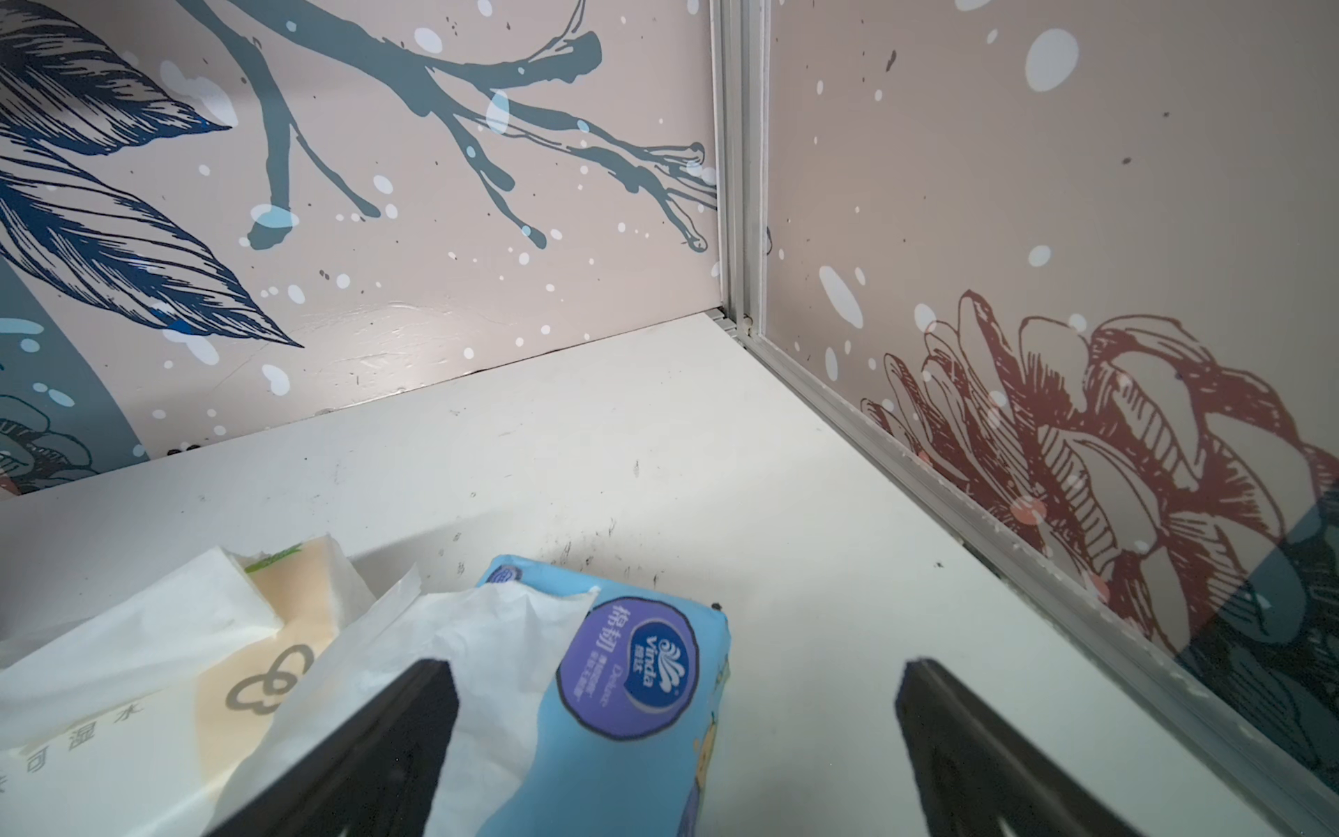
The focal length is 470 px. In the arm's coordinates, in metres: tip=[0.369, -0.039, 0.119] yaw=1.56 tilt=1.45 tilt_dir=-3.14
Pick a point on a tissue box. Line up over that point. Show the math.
Tissue box: pixel (630, 704)
Spot straight below the gripper: (686, 802)
Error right in the picture ≈ -0.017 m
Error up in the picture ≈ 0.023 m
Picture right, in the arm's axes = (cos(yaw), sin(yaw)) = (cos(1.56), sin(1.56)) = (0.011, 1.000)
Picture up, in the arm's axes = (-sin(yaw), cos(yaw)) = (-1.000, 0.011)
Move = error right * picture right + error up * picture up = -0.017 * (0.011, 1.000) + 0.023 * (-1.000, 0.011) = (-0.023, -0.017) m
Goal = tip + move = (0.369, -0.039) + (-0.023, -0.017) = (0.346, -0.056) m
Length of the move = sqrt((-0.023)^2 + (-0.017)^2) = 0.029 m
Already lined up (within 0.02 m)? 0.029 >= 0.02, so no
